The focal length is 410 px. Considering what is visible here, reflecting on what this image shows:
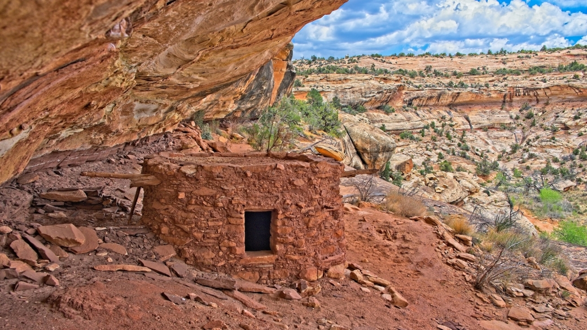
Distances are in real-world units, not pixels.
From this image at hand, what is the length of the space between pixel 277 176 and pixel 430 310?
117 inches

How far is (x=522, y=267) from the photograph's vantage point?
26.8 ft

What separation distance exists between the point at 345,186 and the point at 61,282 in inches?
406

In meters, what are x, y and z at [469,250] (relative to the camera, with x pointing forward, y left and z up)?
(8.60, -3.70, -1.79)

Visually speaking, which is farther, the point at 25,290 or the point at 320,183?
the point at 320,183

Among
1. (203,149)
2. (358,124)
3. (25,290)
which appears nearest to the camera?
(25,290)

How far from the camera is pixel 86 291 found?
3.61 m

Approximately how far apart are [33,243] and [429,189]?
18.0 metres

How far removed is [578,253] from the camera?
10.8m

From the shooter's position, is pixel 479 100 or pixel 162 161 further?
pixel 479 100

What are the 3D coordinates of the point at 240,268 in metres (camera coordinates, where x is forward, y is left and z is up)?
(5.16, 0.67, -1.31)

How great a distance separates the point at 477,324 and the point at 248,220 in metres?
3.50

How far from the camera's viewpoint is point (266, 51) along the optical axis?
21.5 ft

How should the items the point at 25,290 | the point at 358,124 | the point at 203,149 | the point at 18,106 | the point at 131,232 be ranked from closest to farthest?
the point at 18,106 → the point at 25,290 → the point at 131,232 → the point at 203,149 → the point at 358,124

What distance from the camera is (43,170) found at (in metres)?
6.52

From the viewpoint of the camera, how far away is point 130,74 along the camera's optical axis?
449 centimetres

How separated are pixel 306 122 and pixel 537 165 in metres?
18.3

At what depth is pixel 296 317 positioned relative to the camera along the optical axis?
452 cm

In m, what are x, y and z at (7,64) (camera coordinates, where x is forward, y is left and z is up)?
(2.03, 1.42, 0.50)

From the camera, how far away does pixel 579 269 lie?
9.47 m

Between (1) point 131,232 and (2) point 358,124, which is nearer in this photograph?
(1) point 131,232

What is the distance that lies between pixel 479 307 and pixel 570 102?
35.6 metres

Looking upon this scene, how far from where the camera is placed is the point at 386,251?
795cm
